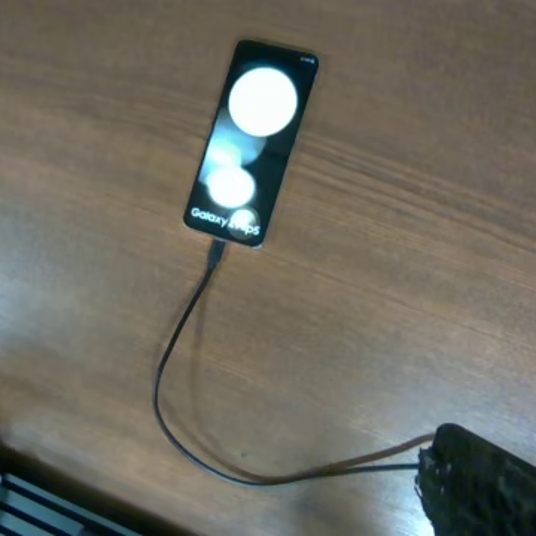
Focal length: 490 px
Okay, and how long is the phone (cm)? Roughly is fine. Spell it out.
Seventeen centimetres.
For my lab report, what is the width of the phone (cm)? Roughly is fine. Spell it out.
Seven centimetres.
